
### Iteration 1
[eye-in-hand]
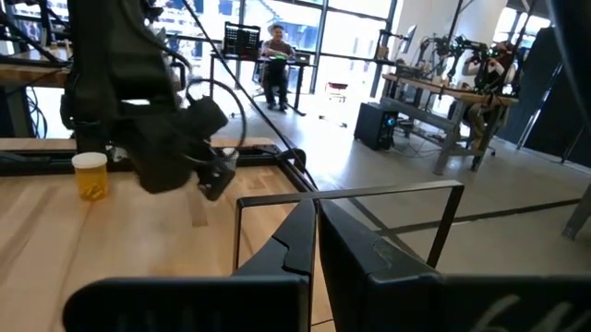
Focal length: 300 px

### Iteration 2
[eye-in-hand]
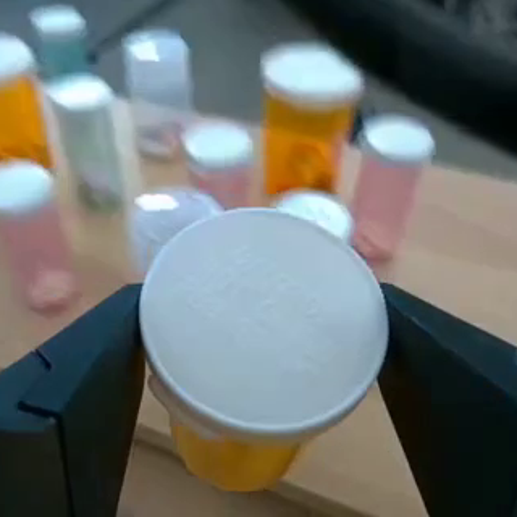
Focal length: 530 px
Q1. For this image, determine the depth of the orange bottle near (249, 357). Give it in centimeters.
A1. ~8.6 centimeters.

